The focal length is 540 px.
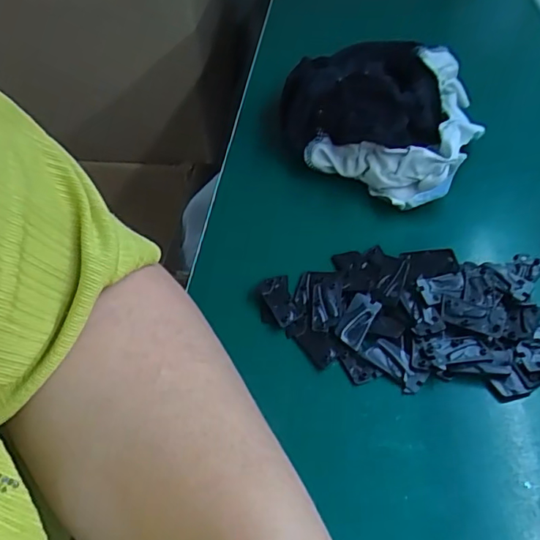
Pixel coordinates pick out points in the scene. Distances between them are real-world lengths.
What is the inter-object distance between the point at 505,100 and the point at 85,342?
660mm

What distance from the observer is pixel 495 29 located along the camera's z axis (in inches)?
25.23

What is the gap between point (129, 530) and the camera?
195 mm

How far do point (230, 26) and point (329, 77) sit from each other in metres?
0.540

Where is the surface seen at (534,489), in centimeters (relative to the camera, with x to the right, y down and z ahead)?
(12.1, 10.1, 24.8)

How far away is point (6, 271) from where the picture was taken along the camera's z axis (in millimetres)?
186

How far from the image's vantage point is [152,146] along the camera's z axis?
3.184 ft

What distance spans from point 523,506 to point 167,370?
171 millimetres

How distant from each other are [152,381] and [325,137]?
246 mm

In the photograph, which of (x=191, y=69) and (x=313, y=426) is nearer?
(x=313, y=426)

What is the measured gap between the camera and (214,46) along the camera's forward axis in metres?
0.866

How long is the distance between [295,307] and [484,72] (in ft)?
1.751

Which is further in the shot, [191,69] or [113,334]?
[191,69]

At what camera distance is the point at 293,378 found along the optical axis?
29.3cm

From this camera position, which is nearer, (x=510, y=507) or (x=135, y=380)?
(x=135, y=380)

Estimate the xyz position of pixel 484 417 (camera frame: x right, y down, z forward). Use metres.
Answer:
(0.108, 0.074, 0.273)

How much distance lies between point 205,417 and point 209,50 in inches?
30.63

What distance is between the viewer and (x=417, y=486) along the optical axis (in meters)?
0.251

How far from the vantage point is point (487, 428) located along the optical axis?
26.9 centimetres

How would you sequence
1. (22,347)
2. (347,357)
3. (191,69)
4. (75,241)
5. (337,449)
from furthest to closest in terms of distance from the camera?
(191,69)
(347,357)
(337,449)
(75,241)
(22,347)

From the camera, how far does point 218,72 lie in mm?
871

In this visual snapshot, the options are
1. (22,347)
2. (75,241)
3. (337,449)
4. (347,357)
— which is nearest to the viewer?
(22,347)

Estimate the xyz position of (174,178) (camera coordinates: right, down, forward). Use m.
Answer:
(-0.178, -0.171, 1.007)
